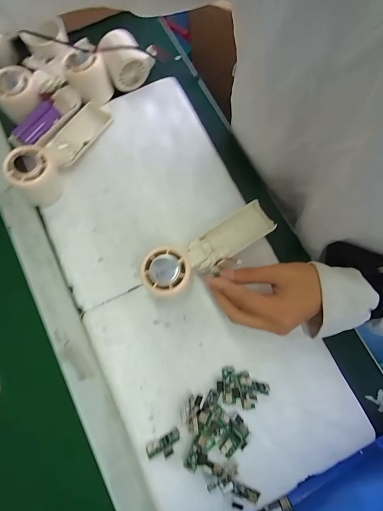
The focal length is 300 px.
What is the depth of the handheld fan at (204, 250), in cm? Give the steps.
Edge pixels: (143, 283), (271, 219)
Physical size ~ 16.6 cm
Size in pixels = sqrt((271 - 143)**2 + (283 - 219)**2) = 143 px
Distance = focal length * physical size / size in pixels = 300 * 16.6 / 143 = 34.8 cm
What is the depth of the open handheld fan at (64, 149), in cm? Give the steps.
Edge pixels: (92, 104), (27, 199)
Physical size ~ 15.2 cm
Size in pixels = sqrt((92 - 27)**2 + (199 - 104)**2) = 115 px
Distance = focal length * physical size / size in pixels = 300 * 15.2 / 115 = 39.7 cm
